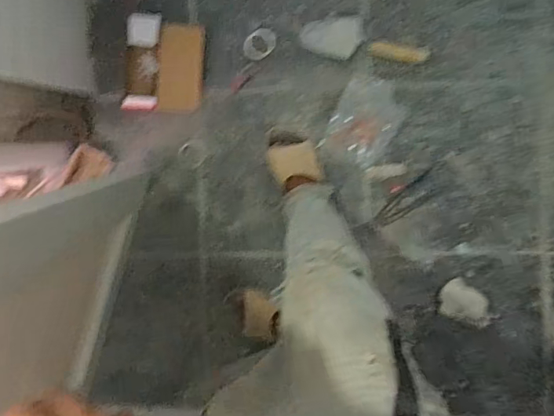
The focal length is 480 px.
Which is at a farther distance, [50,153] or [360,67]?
[360,67]

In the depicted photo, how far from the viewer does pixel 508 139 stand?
1.026 meters

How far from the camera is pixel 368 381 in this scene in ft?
1.675

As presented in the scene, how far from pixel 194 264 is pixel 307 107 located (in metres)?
0.430

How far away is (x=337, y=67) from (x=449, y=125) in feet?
0.859

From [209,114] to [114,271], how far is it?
408 millimetres

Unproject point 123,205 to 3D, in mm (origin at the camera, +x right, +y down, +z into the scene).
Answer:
(-346, -6, 1054)

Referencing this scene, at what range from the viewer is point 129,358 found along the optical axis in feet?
3.480

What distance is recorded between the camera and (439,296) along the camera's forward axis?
109.0cm

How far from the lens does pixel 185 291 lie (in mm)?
1085

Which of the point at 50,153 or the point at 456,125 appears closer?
the point at 50,153

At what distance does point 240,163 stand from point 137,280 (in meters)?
0.350

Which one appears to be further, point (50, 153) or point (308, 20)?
point (308, 20)

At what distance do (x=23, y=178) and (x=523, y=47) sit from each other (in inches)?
43.74

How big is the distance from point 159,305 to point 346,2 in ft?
2.518

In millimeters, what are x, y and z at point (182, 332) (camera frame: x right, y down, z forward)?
(-213, 273, 1081)

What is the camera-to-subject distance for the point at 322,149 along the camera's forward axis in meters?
1.065

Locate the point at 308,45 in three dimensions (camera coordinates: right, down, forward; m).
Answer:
(0.068, -0.354, 1.033)

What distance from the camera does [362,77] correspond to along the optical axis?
1029 millimetres

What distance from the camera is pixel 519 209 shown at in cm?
104.0

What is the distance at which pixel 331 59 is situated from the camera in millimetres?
1028
